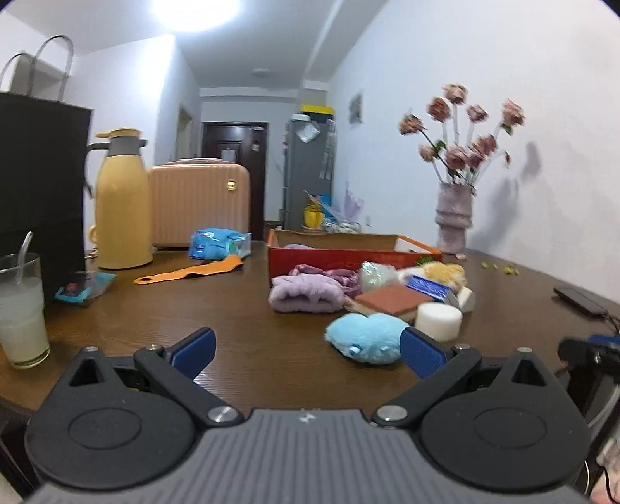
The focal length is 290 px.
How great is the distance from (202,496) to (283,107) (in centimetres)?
534.9

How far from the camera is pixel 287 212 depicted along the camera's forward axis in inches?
134.43

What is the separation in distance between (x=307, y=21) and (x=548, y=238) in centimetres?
293.2

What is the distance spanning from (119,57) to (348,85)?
264.2 cm

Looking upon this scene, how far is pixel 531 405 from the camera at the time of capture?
0.05m

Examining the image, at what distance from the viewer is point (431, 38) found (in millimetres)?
1151

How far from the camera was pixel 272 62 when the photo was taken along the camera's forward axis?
10.682 feet

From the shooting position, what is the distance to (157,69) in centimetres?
229.5

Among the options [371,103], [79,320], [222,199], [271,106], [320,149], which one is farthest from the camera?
[271,106]

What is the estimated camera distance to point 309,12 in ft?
6.73

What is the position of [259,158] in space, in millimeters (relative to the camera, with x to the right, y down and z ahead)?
(-856, -1754, 4807)

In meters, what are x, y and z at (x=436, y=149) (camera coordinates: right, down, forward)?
(0.400, -0.342, 0.798)

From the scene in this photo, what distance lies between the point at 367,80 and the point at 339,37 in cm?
73.8

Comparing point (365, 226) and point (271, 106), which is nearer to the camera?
point (365, 226)

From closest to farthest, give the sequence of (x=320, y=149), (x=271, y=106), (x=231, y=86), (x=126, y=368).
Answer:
(x=126, y=368) < (x=320, y=149) < (x=231, y=86) < (x=271, y=106)

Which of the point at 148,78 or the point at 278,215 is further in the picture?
the point at 278,215

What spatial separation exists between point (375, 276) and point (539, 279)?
1.880ft

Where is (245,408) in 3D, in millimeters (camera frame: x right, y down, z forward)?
(-51, 121, 209)

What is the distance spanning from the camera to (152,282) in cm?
48.0

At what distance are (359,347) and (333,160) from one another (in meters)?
3.31

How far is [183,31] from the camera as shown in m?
2.22

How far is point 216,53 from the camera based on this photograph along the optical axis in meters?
2.89

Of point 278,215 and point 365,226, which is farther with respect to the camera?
point 278,215
